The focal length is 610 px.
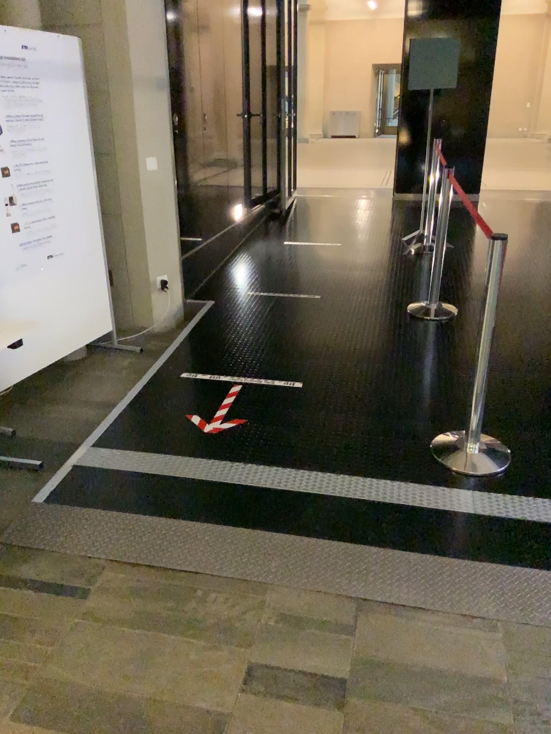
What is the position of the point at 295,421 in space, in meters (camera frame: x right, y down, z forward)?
(0.11, 0.32, 3.10)

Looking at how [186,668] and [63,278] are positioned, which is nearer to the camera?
[186,668]

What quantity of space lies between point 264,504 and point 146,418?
945 mm

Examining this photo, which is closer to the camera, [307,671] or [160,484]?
[307,671]

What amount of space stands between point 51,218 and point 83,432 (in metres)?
1.27

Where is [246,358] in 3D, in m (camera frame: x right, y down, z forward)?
(-0.17, 0.00, 3.86)

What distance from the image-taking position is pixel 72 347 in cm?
387

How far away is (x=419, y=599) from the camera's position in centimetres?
206

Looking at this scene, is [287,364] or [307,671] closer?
[307,671]

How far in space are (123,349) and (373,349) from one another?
1696 millimetres

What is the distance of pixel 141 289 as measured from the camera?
4.41m

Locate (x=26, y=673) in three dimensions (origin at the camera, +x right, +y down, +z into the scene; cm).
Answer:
(-74, 93, 180)

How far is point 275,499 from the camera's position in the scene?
101 inches

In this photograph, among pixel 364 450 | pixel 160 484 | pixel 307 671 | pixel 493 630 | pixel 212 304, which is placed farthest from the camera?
pixel 212 304

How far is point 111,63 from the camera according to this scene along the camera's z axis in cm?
389

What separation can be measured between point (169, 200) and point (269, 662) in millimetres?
3318

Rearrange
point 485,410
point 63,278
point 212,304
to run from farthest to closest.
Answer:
point 212,304, point 63,278, point 485,410

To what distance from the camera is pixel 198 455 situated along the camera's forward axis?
283cm

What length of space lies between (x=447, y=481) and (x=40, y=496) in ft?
5.73

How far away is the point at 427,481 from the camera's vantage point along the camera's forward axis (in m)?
2.62

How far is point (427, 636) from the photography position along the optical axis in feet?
6.29

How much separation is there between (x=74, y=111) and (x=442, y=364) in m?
2.64

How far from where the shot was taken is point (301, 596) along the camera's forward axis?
6.79ft
